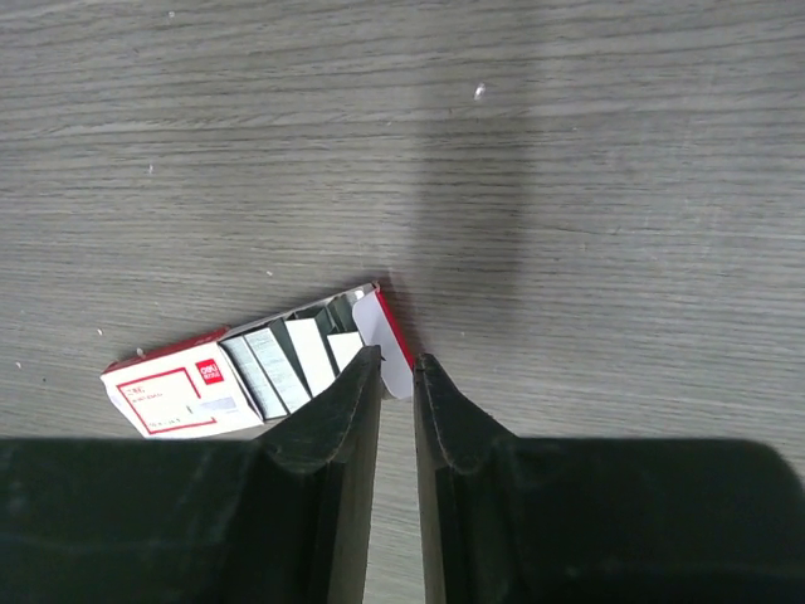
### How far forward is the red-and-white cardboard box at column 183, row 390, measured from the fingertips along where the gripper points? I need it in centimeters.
1.5 cm

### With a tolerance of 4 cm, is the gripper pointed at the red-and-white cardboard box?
no

